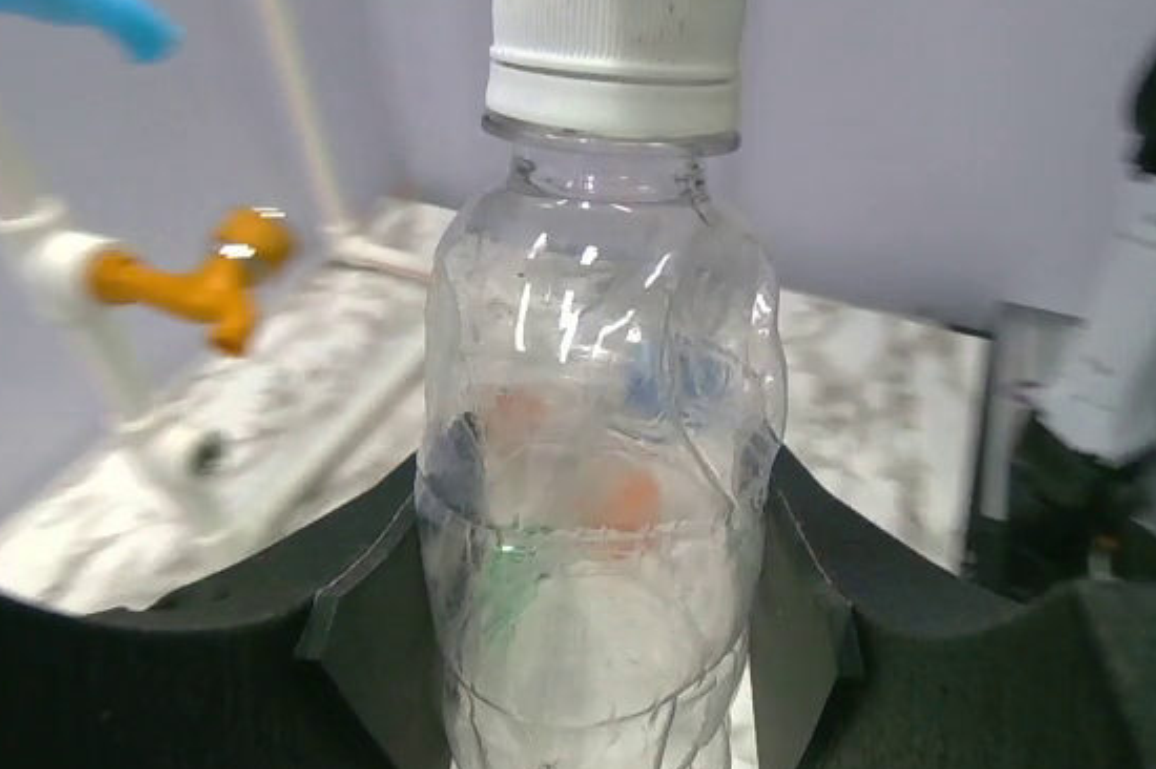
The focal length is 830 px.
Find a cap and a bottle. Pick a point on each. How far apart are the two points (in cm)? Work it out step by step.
Cap: pixel (614, 22), depth ≈ 8.6 cm
Bottle: pixel (606, 364), depth ≈ 9.3 cm
Gap across the image ≈ 3.6 cm
Depth gap = 9.3 - 8.6 = 0.7 cm
Distance = sqrt(gap across the image^2 + depth gap^2) = sqrt(3.6^2 + 0.7^2) = 3.7 cm
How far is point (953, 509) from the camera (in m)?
0.69
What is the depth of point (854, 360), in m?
0.82
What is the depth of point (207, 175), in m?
0.77
